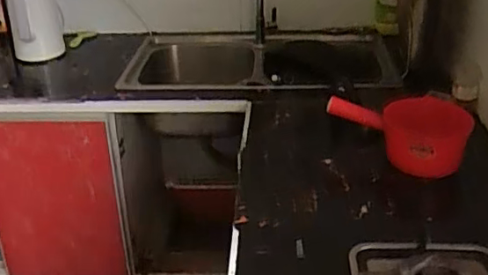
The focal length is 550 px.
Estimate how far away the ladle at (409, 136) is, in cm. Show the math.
Opposite edges: (327, 103), (465, 149)
Physical size ≈ 29.6 cm
Apparent size = √((465 − 327)² + (149 − 103)²) = 145 px
Depth = focal length × physical size / apparent size = 550 × 29.6 / 145 = 112.3 cm
